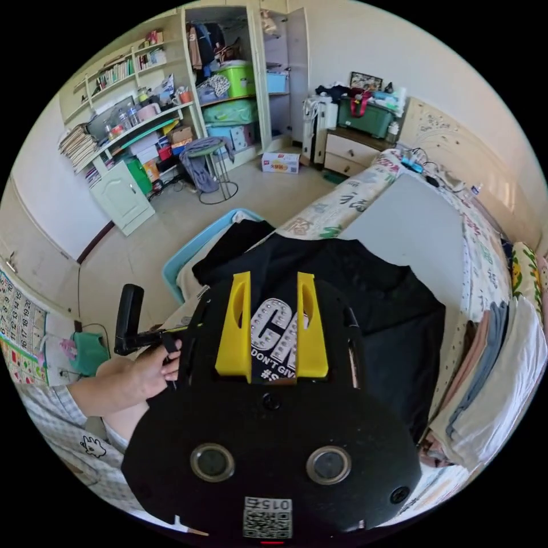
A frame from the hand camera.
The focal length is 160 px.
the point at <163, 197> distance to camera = 236 cm
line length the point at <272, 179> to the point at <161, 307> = 235 cm
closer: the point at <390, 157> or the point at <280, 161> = the point at <390, 157>
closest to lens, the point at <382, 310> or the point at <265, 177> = the point at <382, 310>
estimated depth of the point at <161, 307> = 142 cm
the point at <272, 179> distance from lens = 230 cm
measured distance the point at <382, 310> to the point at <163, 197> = 350 cm
